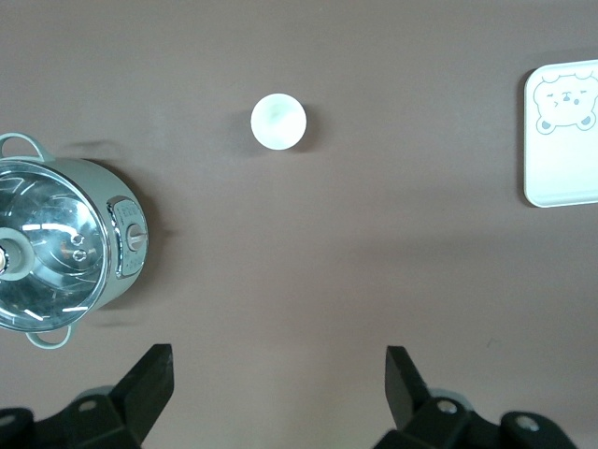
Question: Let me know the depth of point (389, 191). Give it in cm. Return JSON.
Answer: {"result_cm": 60.0}

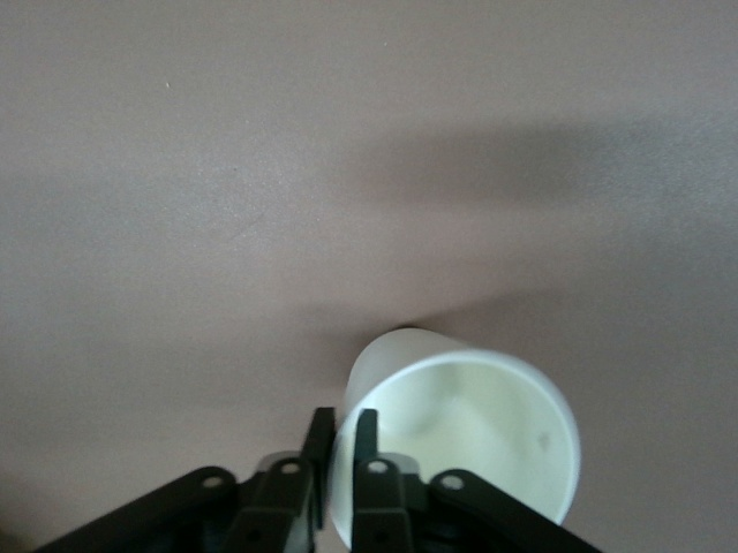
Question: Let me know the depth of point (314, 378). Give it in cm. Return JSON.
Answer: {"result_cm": 22.6}

